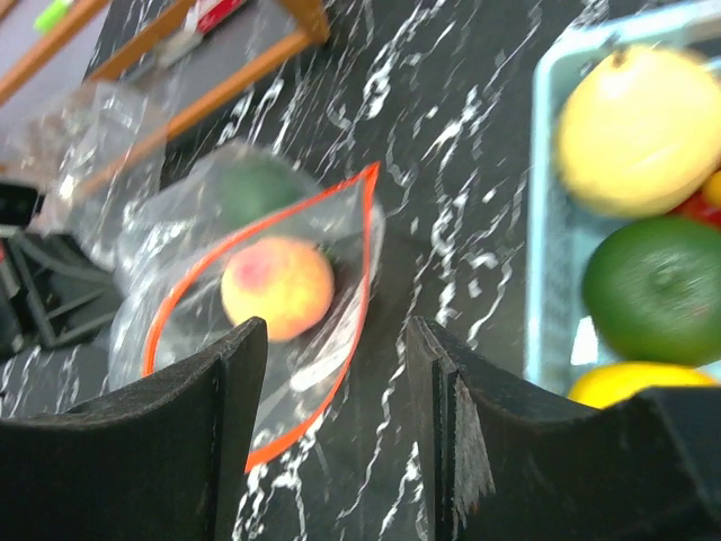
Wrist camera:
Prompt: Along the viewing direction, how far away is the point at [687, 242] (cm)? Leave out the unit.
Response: 20.4

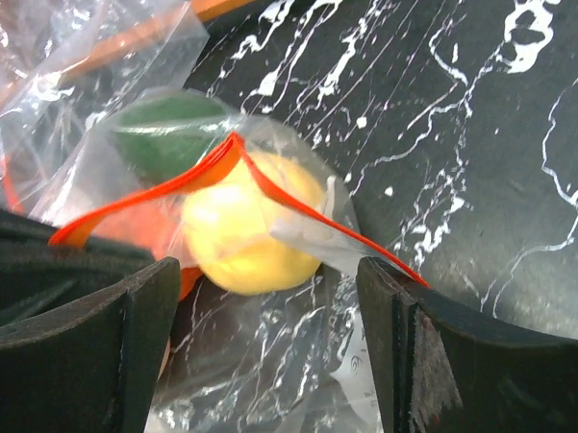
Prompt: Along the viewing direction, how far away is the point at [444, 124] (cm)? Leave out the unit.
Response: 21.2

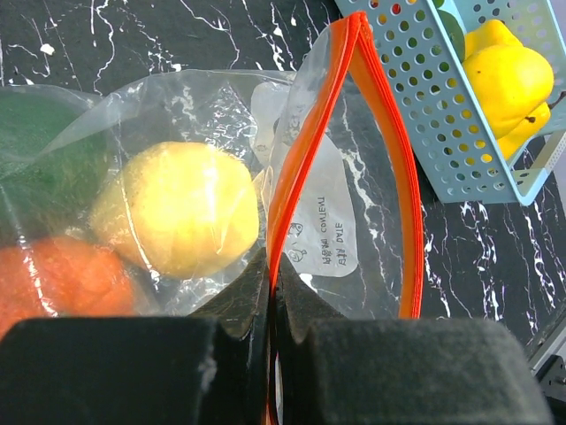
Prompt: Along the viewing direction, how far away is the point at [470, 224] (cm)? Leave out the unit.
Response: 40.5

